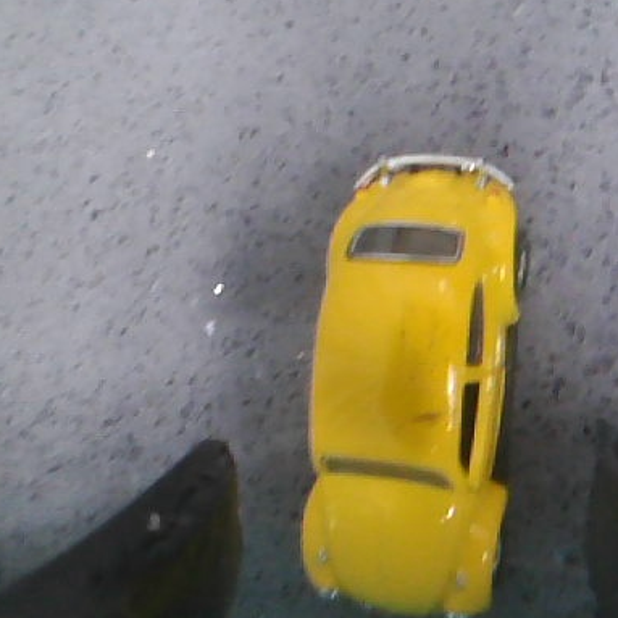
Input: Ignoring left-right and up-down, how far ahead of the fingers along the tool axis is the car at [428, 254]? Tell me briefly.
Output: 6.6 cm or so.
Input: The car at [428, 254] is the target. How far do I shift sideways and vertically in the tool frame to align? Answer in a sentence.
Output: You'd move 0.6 cm right and 2.3 cm up.
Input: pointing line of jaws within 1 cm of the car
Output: no
